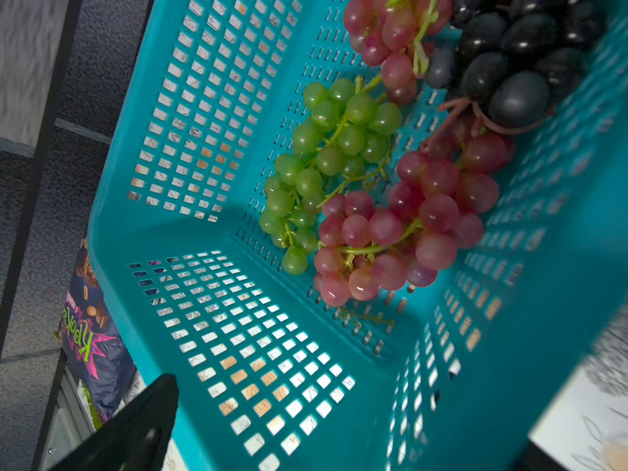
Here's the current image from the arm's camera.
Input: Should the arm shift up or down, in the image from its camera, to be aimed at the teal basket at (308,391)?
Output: down
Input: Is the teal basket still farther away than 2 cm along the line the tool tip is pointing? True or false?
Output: True.
